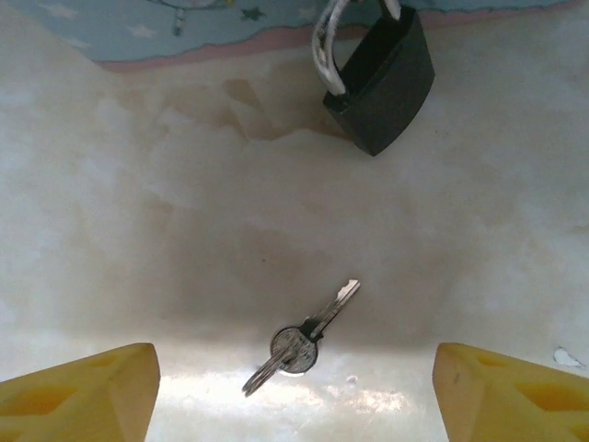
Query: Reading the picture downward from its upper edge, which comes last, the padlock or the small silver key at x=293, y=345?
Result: the small silver key
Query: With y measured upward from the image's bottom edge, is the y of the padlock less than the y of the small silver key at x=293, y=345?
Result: no
